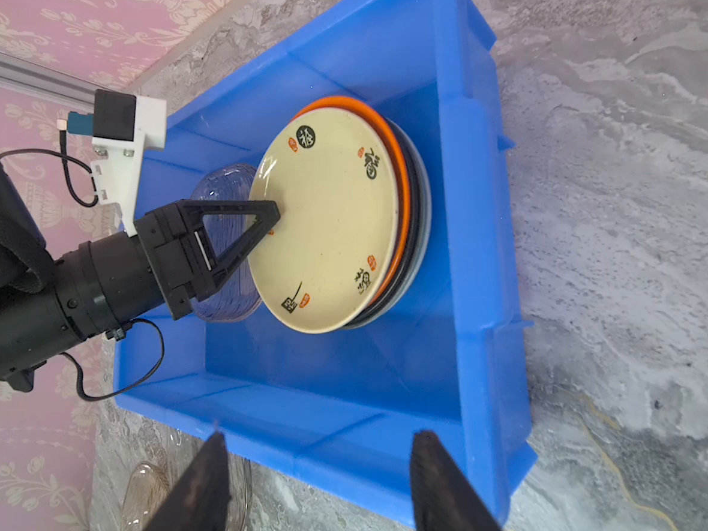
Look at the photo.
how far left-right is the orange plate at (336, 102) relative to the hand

Right: 1.3 cm.

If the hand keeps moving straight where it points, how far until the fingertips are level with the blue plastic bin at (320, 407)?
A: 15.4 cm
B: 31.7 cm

A

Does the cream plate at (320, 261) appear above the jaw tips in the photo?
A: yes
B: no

A

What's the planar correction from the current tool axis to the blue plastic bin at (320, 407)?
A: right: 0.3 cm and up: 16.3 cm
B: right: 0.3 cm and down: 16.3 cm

B

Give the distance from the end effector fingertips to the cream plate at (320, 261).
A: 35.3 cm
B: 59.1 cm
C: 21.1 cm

C

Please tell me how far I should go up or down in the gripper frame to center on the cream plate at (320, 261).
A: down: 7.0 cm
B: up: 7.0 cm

A

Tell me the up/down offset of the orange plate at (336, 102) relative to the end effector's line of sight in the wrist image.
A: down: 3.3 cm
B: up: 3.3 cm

B

